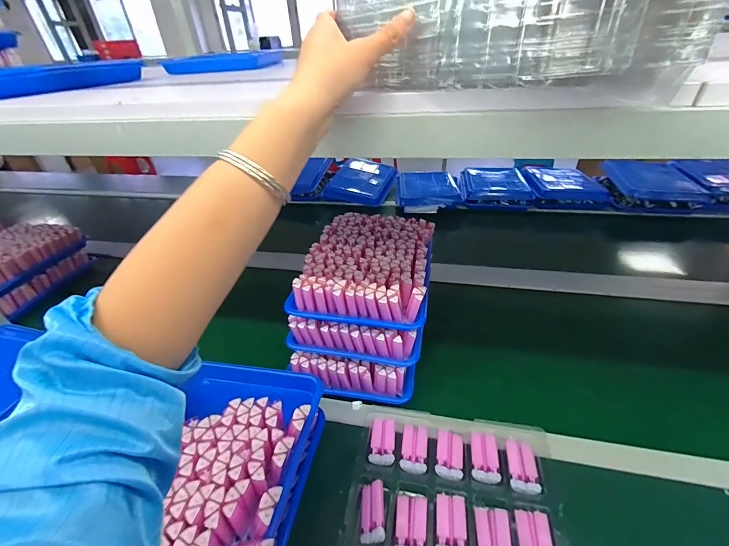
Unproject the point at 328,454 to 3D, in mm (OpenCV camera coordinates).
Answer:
(-64, 324, 599)

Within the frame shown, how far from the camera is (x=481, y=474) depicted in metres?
0.495

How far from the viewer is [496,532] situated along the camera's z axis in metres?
0.439

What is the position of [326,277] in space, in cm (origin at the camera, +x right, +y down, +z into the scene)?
(-6.8, 0.8, 59.2)

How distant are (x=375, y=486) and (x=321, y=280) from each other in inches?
12.76

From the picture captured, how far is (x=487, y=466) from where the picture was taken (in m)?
0.503

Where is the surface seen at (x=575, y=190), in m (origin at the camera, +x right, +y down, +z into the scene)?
(0.745, -0.290, 1.183)

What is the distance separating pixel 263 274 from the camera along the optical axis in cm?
95.7

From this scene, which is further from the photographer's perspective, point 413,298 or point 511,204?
point 511,204

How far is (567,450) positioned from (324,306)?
433 millimetres

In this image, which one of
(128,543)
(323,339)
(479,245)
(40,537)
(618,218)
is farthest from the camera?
(479,245)

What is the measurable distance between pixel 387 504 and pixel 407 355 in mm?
220

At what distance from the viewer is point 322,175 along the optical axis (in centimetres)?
146.1

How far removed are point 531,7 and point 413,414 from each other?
1.813 feet

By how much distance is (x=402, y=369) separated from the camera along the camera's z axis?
597 mm

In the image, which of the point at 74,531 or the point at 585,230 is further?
the point at 585,230

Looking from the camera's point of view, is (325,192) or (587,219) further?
(325,192)

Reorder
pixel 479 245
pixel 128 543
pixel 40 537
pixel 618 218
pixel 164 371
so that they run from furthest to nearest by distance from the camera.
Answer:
pixel 479 245 → pixel 618 218 → pixel 164 371 → pixel 128 543 → pixel 40 537

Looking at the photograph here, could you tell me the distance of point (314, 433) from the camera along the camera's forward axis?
0.545 meters

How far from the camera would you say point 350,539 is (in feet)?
1.487

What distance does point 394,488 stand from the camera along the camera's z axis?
1.588 ft

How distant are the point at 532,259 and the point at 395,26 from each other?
1251 mm

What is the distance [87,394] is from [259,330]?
0.794 meters
